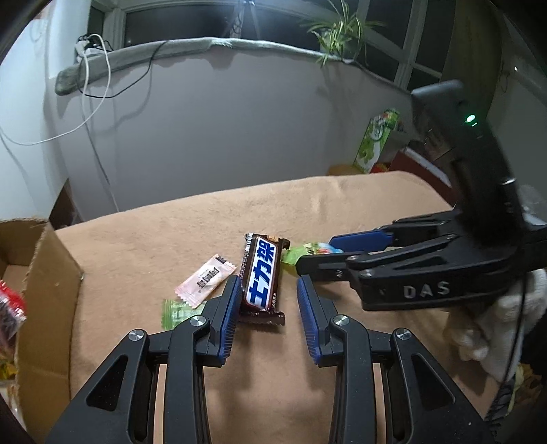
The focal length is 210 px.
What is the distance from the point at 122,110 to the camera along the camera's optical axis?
14.91 inches

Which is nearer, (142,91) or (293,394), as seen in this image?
(293,394)

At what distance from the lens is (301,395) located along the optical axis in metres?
0.10

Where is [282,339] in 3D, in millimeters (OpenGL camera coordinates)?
(9, -78, -132)

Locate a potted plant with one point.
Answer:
(338,30)

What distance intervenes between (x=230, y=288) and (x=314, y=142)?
0.72 m

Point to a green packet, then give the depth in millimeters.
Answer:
(176, 311), 126 millimeters

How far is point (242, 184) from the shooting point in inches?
28.43

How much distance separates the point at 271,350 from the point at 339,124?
0.78 meters

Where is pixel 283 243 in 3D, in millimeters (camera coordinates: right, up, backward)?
(12, -13, -170)

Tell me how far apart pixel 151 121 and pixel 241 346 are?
22.11 inches

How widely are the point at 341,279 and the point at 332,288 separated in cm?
4.5

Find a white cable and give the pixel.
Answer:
[109, 70]

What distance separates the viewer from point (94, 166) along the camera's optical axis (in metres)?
0.43

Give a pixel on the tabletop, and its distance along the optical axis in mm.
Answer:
[170, 235], 176 mm

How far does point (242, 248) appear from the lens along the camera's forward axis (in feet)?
0.59

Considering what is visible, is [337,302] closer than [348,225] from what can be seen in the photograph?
Yes

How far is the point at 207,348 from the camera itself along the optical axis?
6.7cm

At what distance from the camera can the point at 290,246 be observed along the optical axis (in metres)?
0.19

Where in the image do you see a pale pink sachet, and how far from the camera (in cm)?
[204,281], 14.7 cm

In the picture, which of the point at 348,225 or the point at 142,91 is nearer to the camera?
the point at 348,225

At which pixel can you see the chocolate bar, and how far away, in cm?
(262, 273), 14.2 cm

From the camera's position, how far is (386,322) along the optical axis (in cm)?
14.7
